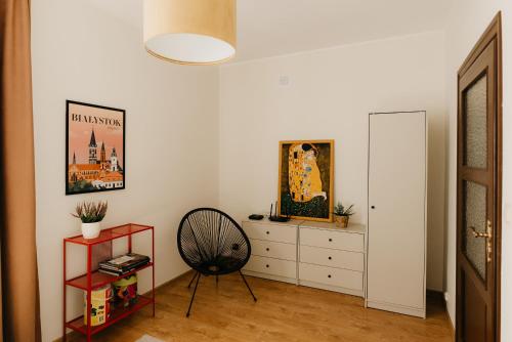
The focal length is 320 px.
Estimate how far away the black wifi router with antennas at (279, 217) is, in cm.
374.8
